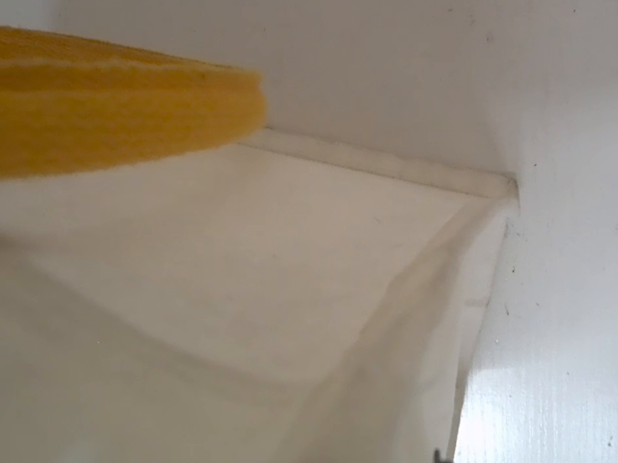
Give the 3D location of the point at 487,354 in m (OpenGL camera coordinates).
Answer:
(0.104, -0.067, -0.237)

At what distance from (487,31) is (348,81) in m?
0.08

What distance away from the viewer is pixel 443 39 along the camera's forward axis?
238 mm

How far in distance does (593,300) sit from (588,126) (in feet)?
0.29

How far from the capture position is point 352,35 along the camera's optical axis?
25.9cm

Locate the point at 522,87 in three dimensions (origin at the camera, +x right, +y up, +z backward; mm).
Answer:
(116, 74, -222)

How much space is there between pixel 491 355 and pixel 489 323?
1.8 centimetres

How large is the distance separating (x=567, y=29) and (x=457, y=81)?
6.3cm

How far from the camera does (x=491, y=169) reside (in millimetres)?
231

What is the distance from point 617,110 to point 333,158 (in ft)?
0.53

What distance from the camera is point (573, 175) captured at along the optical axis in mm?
213

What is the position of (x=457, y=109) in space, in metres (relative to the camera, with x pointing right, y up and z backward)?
(0.084, 0.064, -0.237)

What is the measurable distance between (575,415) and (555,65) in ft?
0.60

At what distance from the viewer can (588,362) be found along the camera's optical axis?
0.21m

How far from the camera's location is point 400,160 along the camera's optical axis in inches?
9.90

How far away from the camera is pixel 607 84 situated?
8.04 inches

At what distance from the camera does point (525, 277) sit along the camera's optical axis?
226 mm

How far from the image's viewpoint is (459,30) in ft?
0.77
